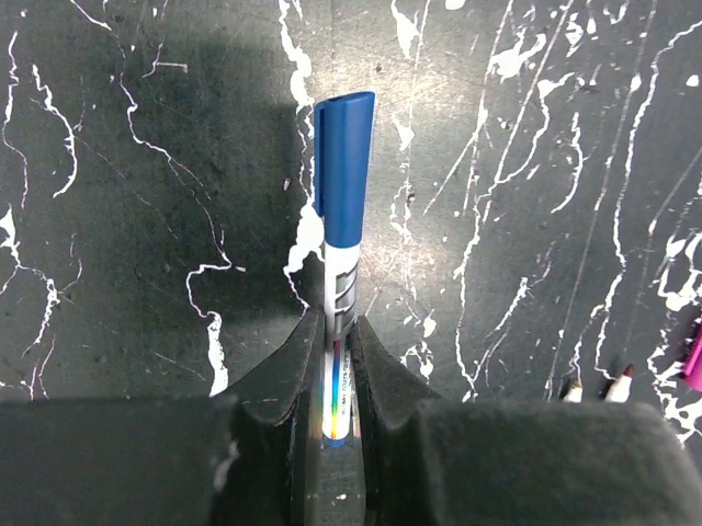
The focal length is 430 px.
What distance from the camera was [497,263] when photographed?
185mm

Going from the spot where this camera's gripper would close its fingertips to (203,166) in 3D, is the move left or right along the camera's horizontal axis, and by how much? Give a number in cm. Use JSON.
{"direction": "left", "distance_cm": 4.7}

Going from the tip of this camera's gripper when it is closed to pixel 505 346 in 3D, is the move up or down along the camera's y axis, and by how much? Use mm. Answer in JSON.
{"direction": "down", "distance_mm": 19}

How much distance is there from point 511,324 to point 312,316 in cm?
10.8

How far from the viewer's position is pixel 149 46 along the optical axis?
133mm

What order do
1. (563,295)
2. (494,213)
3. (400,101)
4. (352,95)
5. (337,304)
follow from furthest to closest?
(563,295) > (494,213) > (400,101) > (337,304) > (352,95)

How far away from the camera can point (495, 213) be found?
176 millimetres

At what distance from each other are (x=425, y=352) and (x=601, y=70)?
0.13 meters

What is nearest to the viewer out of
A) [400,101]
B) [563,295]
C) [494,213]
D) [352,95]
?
[352,95]

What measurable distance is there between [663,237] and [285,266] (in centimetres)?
17.3

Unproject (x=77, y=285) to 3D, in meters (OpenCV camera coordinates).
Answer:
(-0.097, 0.007, 0.155)

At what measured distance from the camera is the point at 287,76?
0.471ft

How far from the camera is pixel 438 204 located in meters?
0.17

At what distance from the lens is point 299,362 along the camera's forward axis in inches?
3.77

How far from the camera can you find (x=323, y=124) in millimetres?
106

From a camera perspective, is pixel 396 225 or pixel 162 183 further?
pixel 396 225

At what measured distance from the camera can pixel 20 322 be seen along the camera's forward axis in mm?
156

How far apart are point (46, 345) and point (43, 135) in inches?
3.05

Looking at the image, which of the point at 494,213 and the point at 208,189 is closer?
the point at 208,189

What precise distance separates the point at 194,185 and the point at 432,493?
141 mm

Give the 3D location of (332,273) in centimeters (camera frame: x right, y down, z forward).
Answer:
(-0.3, 0.2, 12.7)

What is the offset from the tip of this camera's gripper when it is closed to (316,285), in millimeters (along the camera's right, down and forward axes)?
(-9, -11, 23)

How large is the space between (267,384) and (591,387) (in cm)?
20.5

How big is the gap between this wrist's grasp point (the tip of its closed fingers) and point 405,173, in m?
0.06

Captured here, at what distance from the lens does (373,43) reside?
14.5 cm

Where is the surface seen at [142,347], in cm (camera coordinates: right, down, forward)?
(-7.9, 3.2, 16.8)

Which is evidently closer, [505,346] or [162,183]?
[162,183]
